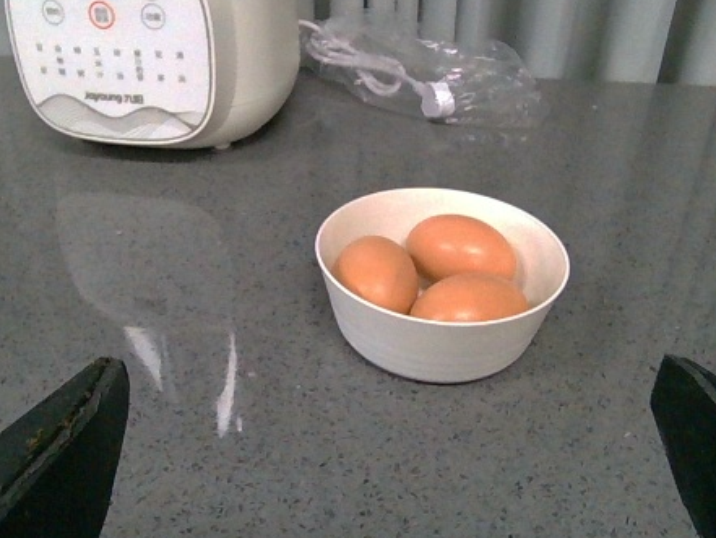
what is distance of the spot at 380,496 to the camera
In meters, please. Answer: 0.250m
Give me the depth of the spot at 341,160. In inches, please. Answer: 19.8in
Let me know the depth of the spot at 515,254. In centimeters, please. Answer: 33.4cm
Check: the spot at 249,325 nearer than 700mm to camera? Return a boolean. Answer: true
